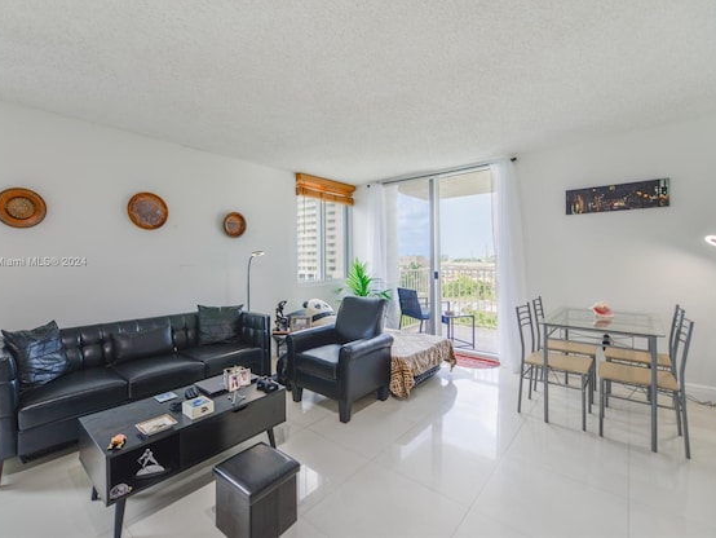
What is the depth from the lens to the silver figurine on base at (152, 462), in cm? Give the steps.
Opposite edges: (138, 470), (165, 470)
Real size across the line of sight ~ 14.9 cm
Size in the image = 165 - 138 = 27 px
Focal length ~ 340 px
Depth = focal length * real size / size in the image = 340 * 14.9 / 27 = 187.6 cm
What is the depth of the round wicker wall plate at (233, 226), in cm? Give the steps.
Opposite edges: (234, 211), (234, 238)
Real size across the line of sight ~ 32.7 cm
Size in the image = 238 - 211 = 27 px
Depth = focal length * real size / size in the image = 340 * 32.7 / 27 = 411.8 cm
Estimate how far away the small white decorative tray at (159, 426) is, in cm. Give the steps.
Opposite edges: (138, 431), (175, 419)
Real size across the line of sight ~ 21.1 cm
Size in the image = sqrt((175 - 138)**2 + (431 - 419)**2) = 39 px
Depth = focal length * real size / size in the image = 340 * 21.1 / 39 = 183.9 cm
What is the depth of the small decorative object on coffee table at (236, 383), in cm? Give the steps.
Opposite edges: (236, 365), (236, 404)
Real size across the line of sight ~ 26.8 cm
Size in the image = 404 - 365 = 39 px
Depth = focal length * real size / size in the image = 340 * 26.8 / 39 = 233.6 cm
